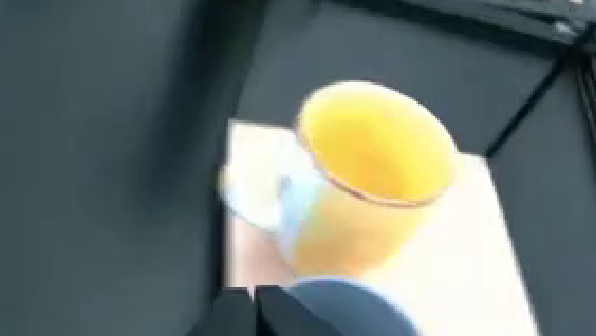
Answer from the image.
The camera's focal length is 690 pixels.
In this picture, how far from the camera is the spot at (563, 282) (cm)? Approximately 55.9 centimetres.
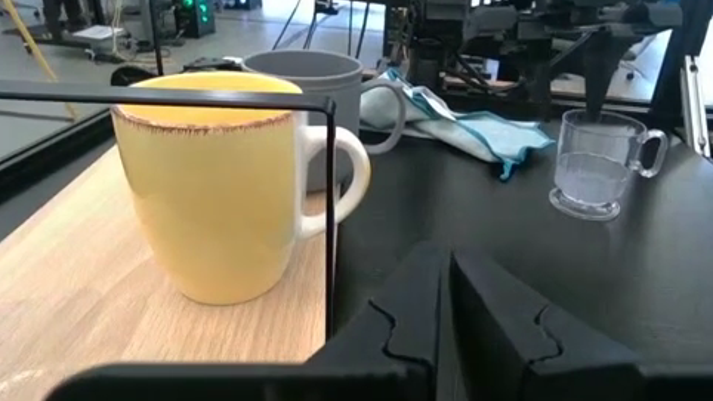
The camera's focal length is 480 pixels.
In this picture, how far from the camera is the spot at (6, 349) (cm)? Approximately 23.4 centimetres.
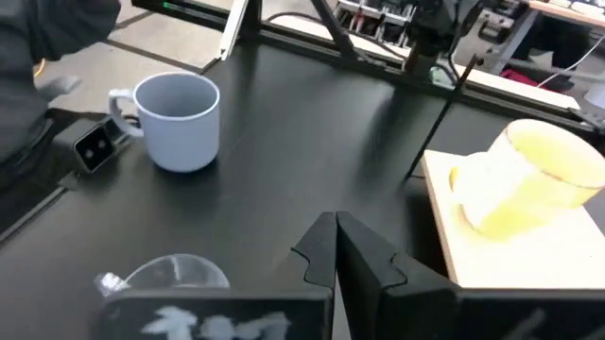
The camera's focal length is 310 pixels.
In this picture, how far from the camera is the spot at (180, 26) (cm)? Approximately 244.8 centimetres.
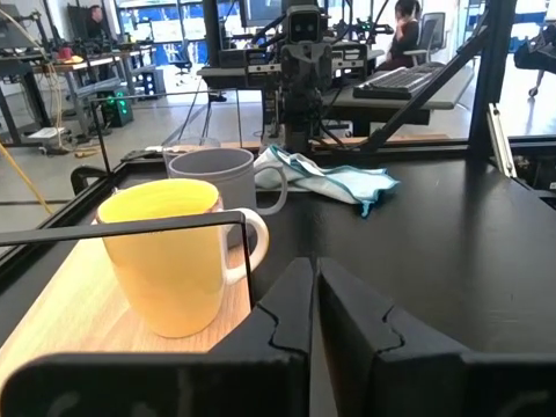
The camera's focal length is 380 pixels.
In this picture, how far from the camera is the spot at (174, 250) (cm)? Approximately 24.2 centimetres.
